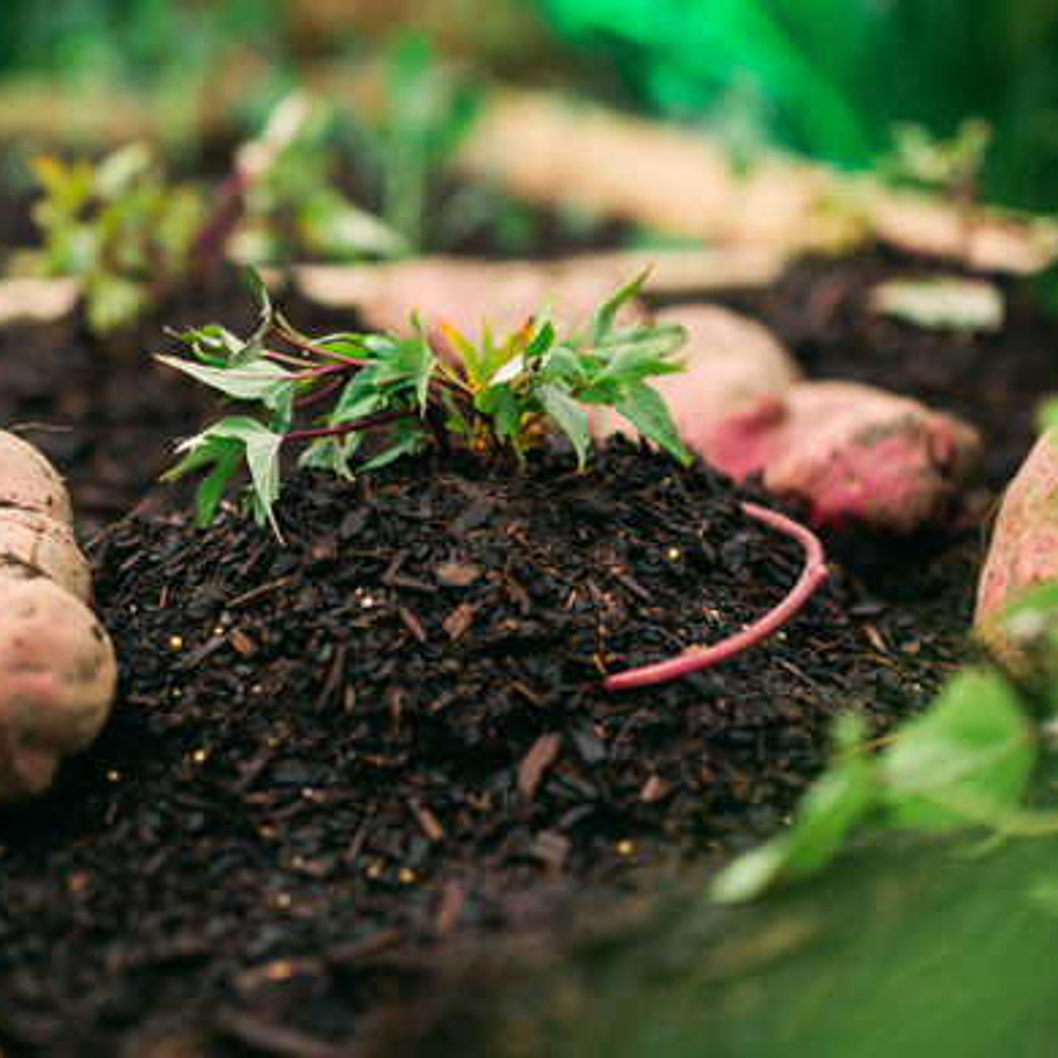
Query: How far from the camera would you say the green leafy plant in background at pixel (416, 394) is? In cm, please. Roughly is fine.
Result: I'd estimate 63 cm.
